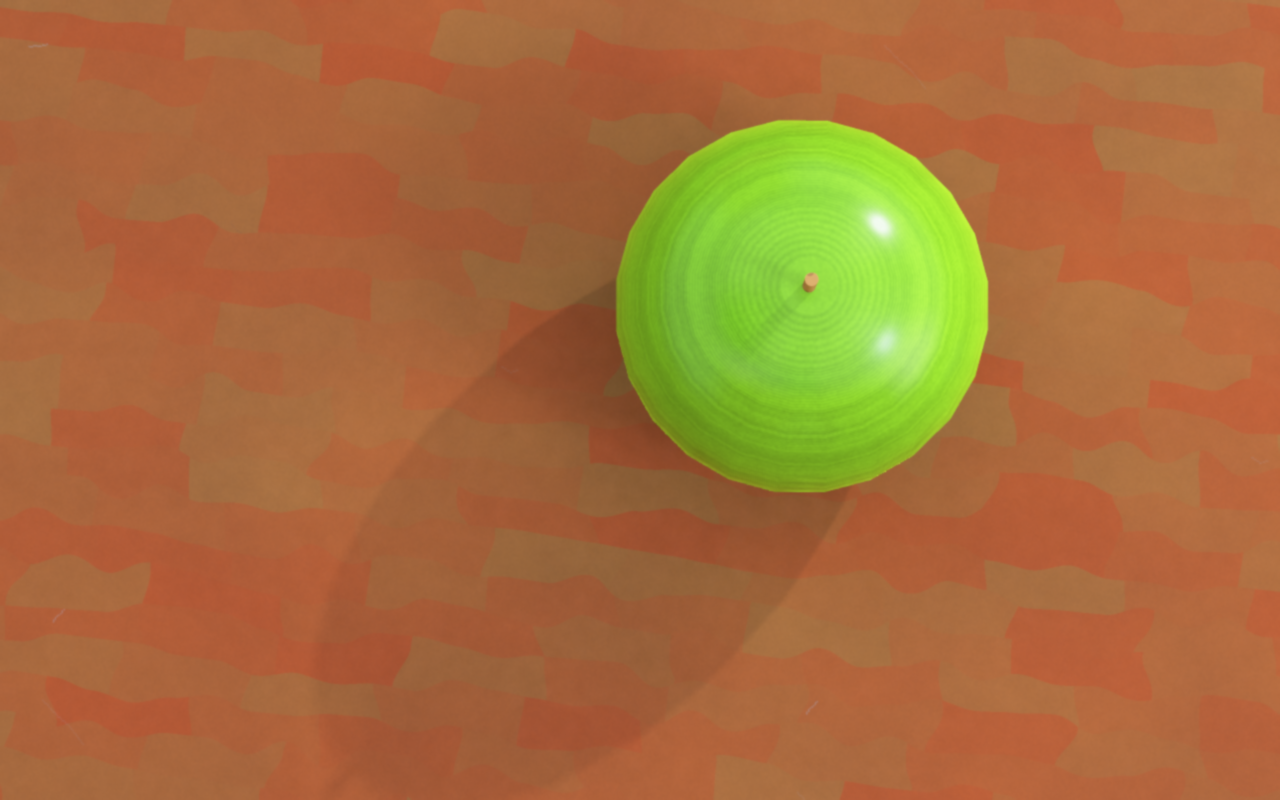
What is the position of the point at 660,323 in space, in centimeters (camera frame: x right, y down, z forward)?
(0.4, -1.4, 63.8)

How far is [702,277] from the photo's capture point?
632mm

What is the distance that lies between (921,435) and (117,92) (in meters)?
0.185

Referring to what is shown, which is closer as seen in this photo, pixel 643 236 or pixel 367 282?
pixel 643 236

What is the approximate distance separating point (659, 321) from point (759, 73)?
83mm

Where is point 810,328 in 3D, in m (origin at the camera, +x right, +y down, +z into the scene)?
(0.032, -0.013, 0.627)

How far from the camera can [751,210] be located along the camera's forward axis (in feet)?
2.074

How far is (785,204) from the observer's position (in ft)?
2.071

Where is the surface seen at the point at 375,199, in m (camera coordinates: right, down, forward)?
(-0.055, -0.041, 0.697)

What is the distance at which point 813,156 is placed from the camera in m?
0.638

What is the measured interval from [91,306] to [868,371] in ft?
0.556

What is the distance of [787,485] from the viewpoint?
2.135 feet

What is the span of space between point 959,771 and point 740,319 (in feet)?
0.384

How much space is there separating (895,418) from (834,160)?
50 mm

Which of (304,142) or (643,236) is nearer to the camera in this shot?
(643,236)

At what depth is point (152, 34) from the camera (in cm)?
70.0

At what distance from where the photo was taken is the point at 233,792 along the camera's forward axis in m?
0.686

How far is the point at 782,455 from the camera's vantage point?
639mm

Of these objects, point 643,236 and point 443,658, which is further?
point 443,658

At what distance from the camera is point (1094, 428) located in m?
0.692
